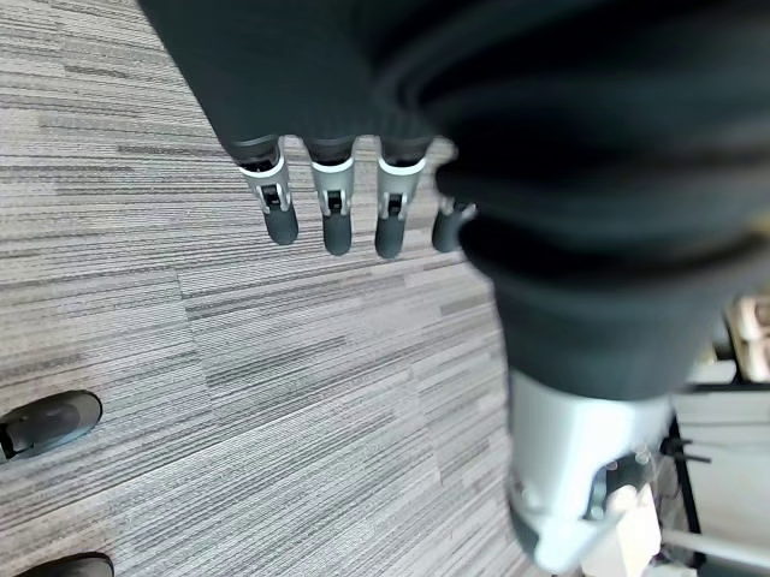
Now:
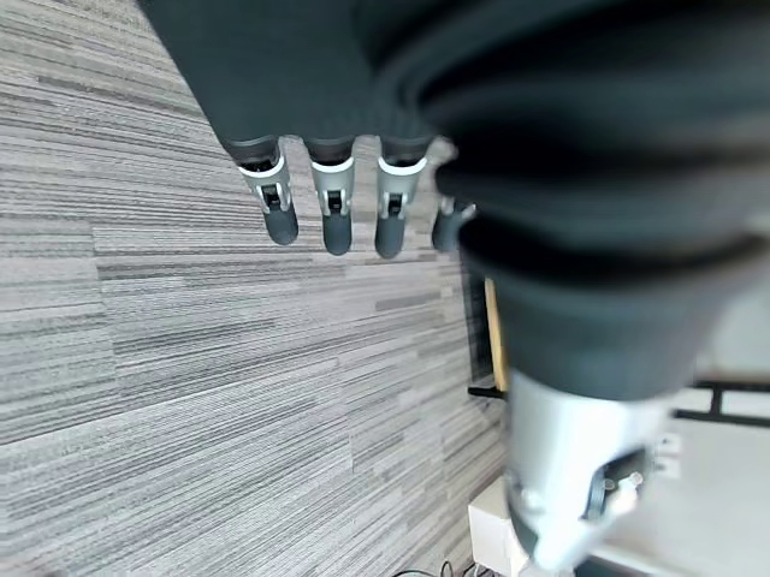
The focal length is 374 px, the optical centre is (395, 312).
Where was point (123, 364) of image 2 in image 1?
[216, 396]
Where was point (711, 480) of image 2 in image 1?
out of view
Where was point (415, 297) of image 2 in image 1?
[478, 299]
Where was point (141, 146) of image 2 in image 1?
[209, 193]
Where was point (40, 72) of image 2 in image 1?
[119, 143]
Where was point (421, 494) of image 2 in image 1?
hidden
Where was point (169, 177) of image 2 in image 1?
[236, 218]
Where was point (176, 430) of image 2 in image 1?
[269, 455]
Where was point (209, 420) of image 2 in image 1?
[298, 441]
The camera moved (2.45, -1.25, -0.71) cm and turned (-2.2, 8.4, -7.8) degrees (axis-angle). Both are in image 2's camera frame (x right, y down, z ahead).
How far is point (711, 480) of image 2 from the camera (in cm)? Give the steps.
Same point in image 1: out of view, so can't triangulate
Depth by eye ~ 159.5 cm
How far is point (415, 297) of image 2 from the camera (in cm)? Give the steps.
Same point in image 1: (478, 299)
Lens distortion: small
Without the rotation = (478, 299) rotated by (2.2, -8.4, 7.8) degrees = (424, 293)
Disparity in x = 424 - 415 = 9 px, too small to triangulate
Depth by eye ~ 110.7 cm
